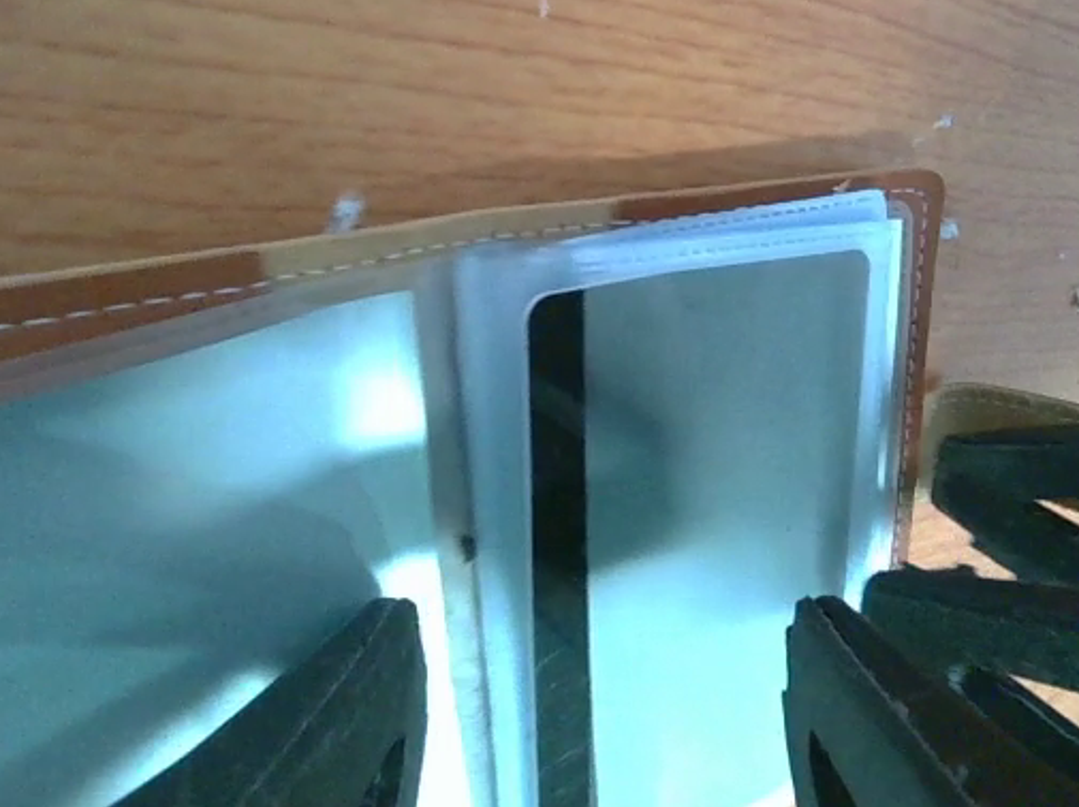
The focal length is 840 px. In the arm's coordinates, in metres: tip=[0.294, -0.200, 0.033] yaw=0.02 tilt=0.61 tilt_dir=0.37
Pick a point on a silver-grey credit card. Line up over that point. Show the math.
Silver-grey credit card: pixel (716, 513)
Going straight down, the gripper lands at: (565, 615)
Gap right in the picture ≈ 0.024 m
Gap up in the picture ≈ 0.008 m
Picture right, in the arm's axes = (cos(yaw), sin(yaw)) = (cos(0.02), sin(0.02)) = (1.000, 0.020)
Picture up, in the arm's axes = (-sin(yaw), cos(yaw)) = (-0.020, 1.000)
Move = gap right × picture right + gap up × picture up = 0.024 × (1.000, 0.020) + 0.008 × (-0.020, 1.000) = (0.024, 0.008) m
Target = tip + move = (0.294, -0.200) + (0.024, 0.008) = (0.318, -0.192) m
Distance to move = √(0.024² + 0.008²) = 0.025 m
Lined up before the move (within 0.02 m)? 0.025 ≥ 0.02, so no
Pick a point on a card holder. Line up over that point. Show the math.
Card holder: pixel (107, 310)
Going straight down, the gripper lands at: (565, 615)
Gap right in the picture ≈ -0.043 m
Gap up in the picture ≈ 0.042 m
Picture right, in the arm's axes = (cos(yaw), sin(yaw)) = (cos(0.02), sin(0.02)) = (1.000, 0.020)
Picture up, in the arm's axes = (-sin(yaw), cos(yaw)) = (-0.020, 1.000)
Move = gap right × picture right + gap up × picture up = -0.043 × (1.000, 0.020) + 0.042 × (-0.020, 1.000) = (-0.044, 0.041) m
Target = tip + move = (0.294, -0.200) + (-0.044, 0.041) = (0.250, -0.159) m
Distance to move = √((-0.044)² + 0.041²) = 0.060 m
Lined up before the move (within 0.02 m)? 0.060 ≥ 0.02, so no
